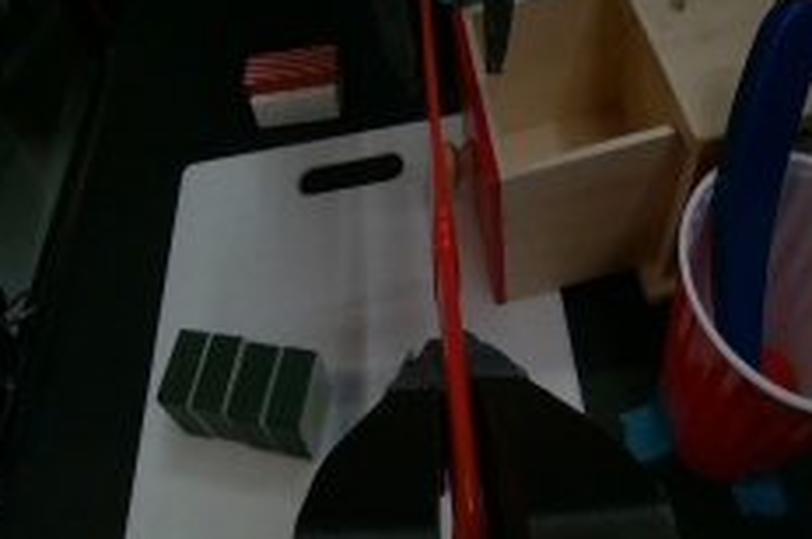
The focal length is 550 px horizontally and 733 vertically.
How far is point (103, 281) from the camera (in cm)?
40.5
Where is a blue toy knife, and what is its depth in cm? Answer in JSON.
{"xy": [764, 120], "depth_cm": 22.4}
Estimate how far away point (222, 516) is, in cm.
31.7
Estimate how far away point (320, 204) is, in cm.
41.5
